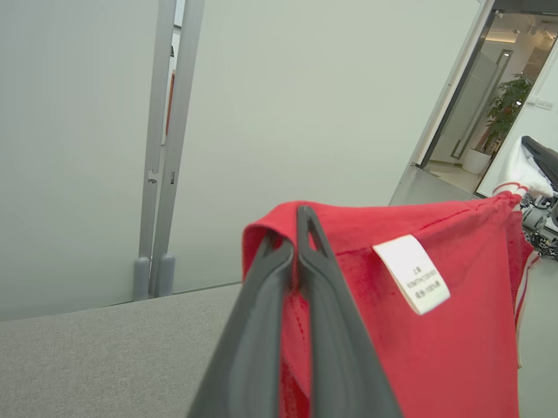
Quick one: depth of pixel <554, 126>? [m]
That's 3.033 m.
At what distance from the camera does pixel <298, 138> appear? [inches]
Looks like 34.1 in.
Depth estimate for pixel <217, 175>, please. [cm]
About 78.7 cm.
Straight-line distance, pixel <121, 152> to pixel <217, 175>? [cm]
Around 24.1 cm, point to point.
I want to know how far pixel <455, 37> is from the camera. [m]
Roughly 1.014 m from the viewpoint.
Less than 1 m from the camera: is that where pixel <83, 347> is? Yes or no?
Yes.
